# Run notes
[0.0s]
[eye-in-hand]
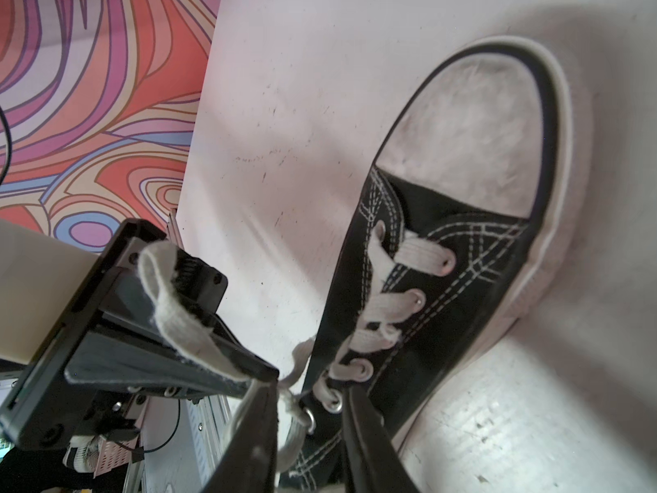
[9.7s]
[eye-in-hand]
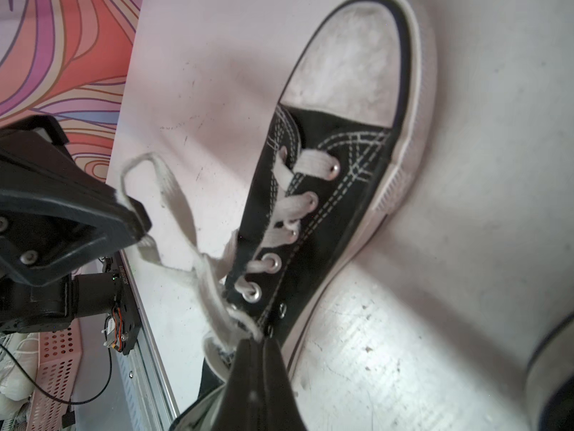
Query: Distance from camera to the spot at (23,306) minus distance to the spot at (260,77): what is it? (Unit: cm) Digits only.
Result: 7.4
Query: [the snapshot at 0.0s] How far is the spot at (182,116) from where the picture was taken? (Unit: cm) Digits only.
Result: 54.5
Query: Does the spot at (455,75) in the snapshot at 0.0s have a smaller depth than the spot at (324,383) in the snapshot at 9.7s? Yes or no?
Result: Yes.
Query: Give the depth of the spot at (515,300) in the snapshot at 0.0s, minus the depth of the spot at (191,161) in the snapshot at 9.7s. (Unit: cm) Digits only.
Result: -17.2
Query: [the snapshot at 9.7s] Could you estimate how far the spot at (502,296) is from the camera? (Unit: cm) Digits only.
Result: 10.4
